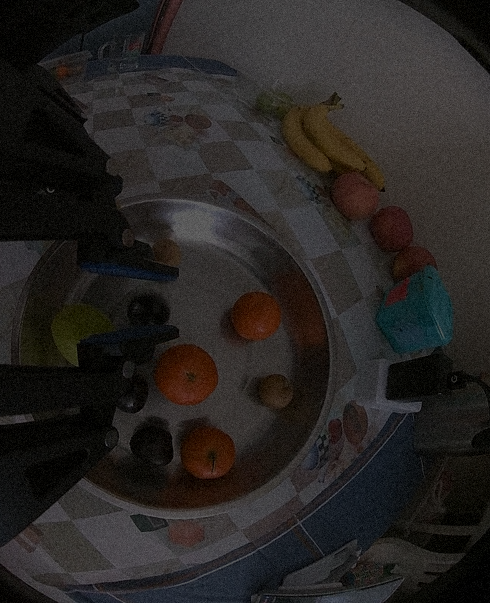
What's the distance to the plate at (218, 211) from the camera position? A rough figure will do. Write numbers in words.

One hundred eighty millimetres.

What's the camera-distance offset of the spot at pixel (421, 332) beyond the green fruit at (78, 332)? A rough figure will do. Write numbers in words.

Seventy-nine millimetres.

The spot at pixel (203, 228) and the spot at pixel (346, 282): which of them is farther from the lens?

The spot at pixel (346, 282).

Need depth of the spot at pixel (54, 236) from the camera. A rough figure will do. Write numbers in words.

Forty-eight millimetres.

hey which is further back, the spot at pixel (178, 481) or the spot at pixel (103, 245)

The spot at pixel (178, 481).

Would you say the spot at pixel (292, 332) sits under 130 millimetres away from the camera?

No.

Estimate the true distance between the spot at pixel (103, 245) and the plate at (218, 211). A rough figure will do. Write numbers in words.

One hundred twenty-eight millimetres.

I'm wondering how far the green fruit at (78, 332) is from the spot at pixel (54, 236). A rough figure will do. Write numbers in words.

Eighty-five millimetres.

